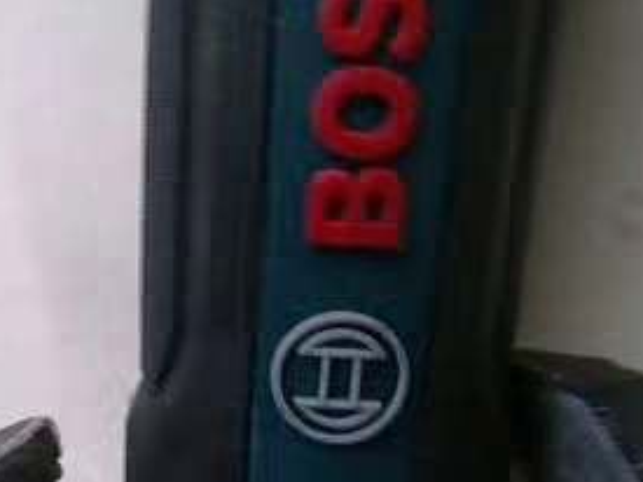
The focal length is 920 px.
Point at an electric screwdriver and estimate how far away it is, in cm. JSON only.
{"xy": [347, 19], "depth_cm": 7.0}
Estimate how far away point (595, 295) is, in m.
0.094
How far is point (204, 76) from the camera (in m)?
0.076
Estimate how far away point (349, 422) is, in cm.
8.2
